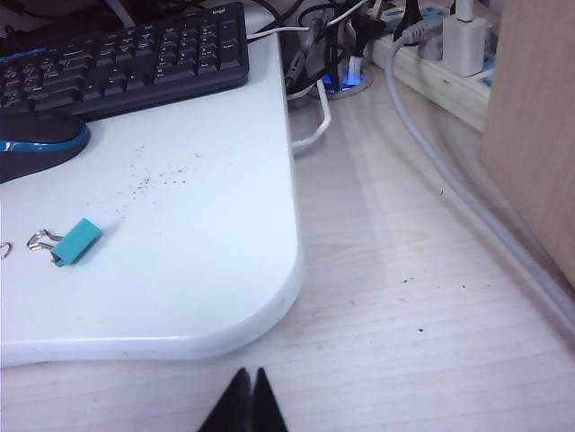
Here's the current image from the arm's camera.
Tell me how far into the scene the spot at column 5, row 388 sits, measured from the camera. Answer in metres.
0.239
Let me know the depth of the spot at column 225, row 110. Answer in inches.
13.1
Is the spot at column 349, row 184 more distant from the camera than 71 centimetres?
Nope
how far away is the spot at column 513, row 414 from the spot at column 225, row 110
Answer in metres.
0.275
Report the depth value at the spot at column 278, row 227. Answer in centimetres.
22.3
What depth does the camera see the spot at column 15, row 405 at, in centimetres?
23.1
